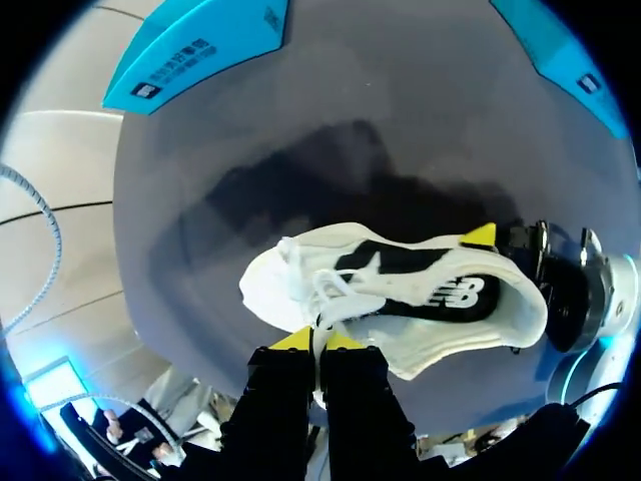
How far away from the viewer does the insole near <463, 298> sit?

roughly 0.162 m

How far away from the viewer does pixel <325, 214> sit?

roughly 0.229 m

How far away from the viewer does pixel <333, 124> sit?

roughly 0.208 m

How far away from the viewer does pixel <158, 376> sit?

roughly 0.919 m

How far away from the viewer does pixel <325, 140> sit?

roughly 0.214 m

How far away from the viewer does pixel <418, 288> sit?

roughly 0.122 m

